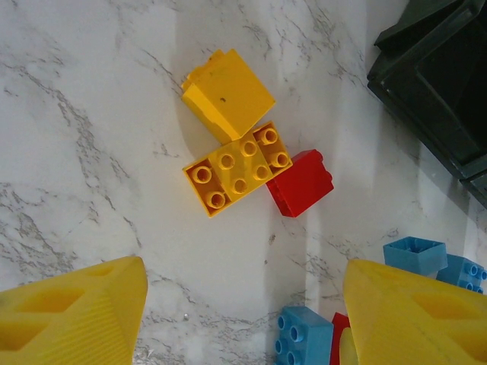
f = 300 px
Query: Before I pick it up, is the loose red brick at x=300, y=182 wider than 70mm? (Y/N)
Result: N
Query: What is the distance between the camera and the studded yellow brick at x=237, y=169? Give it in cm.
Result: 17
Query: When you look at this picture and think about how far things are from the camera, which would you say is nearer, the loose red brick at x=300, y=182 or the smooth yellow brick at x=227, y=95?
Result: smooth yellow brick
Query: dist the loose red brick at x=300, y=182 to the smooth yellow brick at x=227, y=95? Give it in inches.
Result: 3
